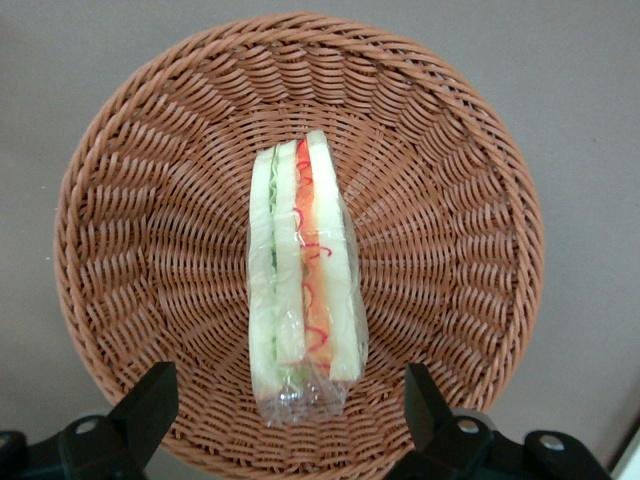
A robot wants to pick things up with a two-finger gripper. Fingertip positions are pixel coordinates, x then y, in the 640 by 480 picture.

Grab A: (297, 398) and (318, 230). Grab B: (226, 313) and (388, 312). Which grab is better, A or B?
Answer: B

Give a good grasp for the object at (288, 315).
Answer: [[224, 275], [372, 241]]

